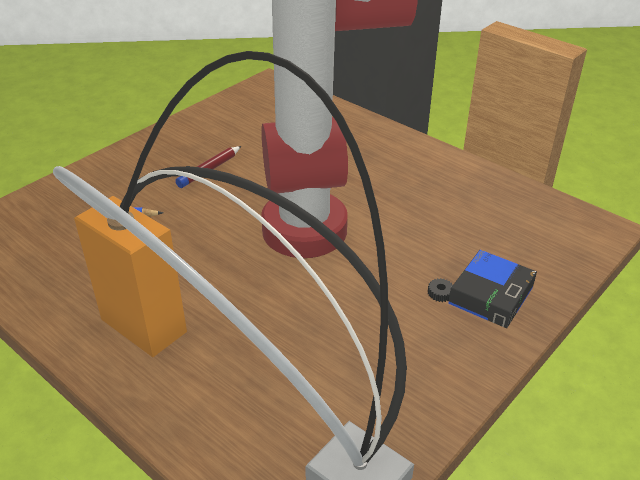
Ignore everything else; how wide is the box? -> Maybe 3.1 inches.
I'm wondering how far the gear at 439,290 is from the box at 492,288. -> The distance is about 2.5 inches.
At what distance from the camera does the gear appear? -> Depth: 34.4 inches.
